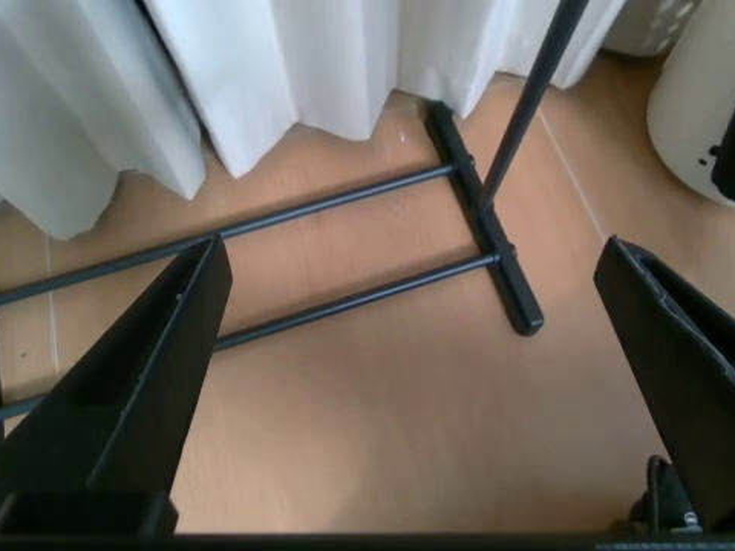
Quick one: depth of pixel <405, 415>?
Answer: It's about 27 inches away.
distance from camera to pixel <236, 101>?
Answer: The camera is 26 inches from pixel <236, 101>.
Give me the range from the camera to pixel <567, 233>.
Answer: Its depth is about 31 inches.
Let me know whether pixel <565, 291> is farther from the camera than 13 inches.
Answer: yes
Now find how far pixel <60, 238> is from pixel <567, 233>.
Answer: About 31 inches.
